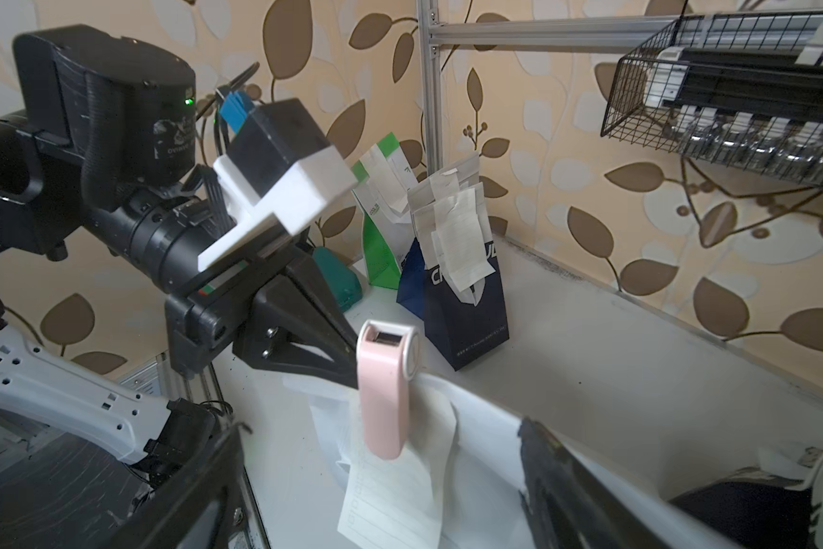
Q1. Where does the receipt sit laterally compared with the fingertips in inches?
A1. 0.4 inches to the right

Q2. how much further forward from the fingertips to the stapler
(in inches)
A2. about 2.3 inches

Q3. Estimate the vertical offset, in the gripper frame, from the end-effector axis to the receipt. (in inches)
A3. 5.4 inches down

